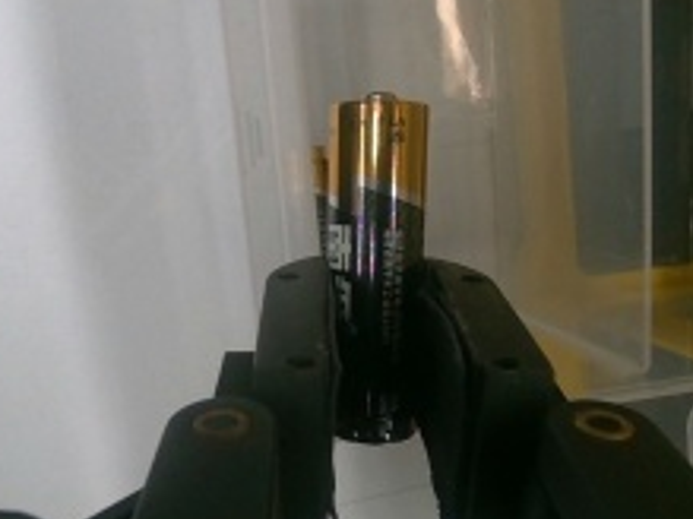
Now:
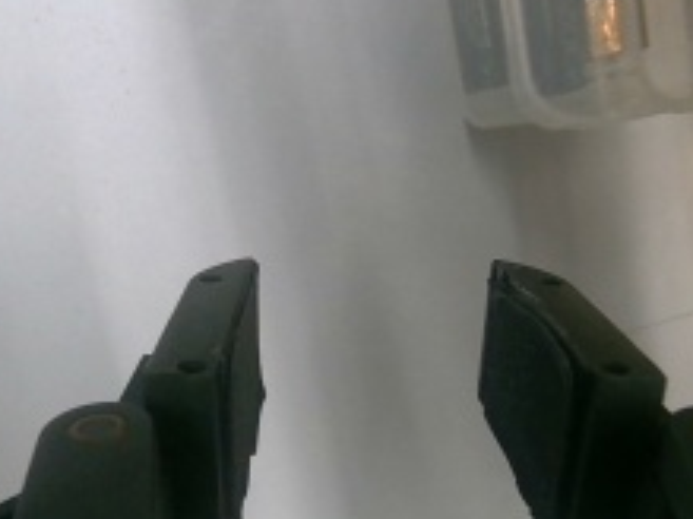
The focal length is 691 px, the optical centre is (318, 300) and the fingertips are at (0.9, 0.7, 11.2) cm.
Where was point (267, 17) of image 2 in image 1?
[148, 218]
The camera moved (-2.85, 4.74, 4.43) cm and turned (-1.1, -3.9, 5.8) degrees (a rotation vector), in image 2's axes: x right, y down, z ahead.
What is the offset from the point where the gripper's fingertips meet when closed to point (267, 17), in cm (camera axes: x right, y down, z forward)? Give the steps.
In image 1: (148, 218)
Lens distortion: small
Corrected for the turn = (148, 218) rotated by (1.1, 3.9, -5.8) degrees = (189, 221)
Disparity in y = 221 - 17 = 204 px
Pixels from centre = 221 - 300 = -79 px
Depth = (focal length * move down - pixels from centre * move ahead) / disparity = (691 * 4.74 - (-79) * 4.43) / 204 = (3275.34 - (-349.97)) / 204 = 3625.31 / 204 = 17.8 cm
Right of the camera = (x - centre x) * depth / focal length = (267 - 318) * 17.8 / 691 = -1.3 cm
Down from the camera = (y - centre y) * depth / focal length = (17 - 300) * 17.8 / 691 = -7.3 cm
From the fingertips = (right, down, depth) - fingertips = (-1.3, -7.3, 17.8) - (0.9, 0.7, 11.2) = (-2.2, -8.0, 6.6) cm
Between the fingers? no
